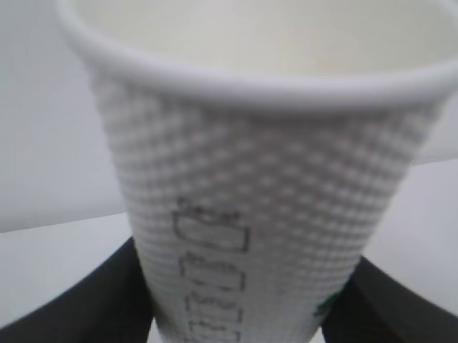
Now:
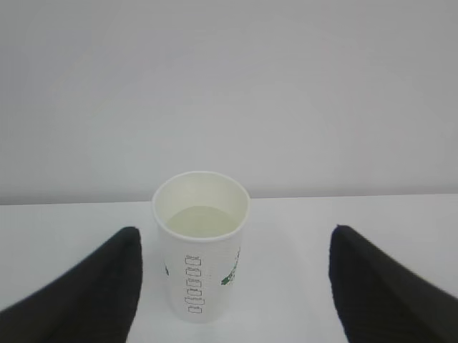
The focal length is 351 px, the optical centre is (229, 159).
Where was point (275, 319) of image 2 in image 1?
out of view
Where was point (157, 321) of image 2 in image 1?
out of view
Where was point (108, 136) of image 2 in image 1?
[1, 153]
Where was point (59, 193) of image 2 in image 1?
out of view
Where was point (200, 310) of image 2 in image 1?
out of view
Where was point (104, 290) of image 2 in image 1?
on the gripper
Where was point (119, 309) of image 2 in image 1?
on the gripper
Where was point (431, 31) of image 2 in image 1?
out of view
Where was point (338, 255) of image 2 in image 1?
on the gripper
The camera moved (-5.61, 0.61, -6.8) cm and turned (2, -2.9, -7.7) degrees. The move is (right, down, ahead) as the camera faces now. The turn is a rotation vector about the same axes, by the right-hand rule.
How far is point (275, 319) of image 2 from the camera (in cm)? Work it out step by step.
In image 1: out of view, so can't triangulate
Depth ~ 32.3 cm
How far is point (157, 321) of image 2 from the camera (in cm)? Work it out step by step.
In image 1: out of view, so can't triangulate
Depth ~ 31.5 cm
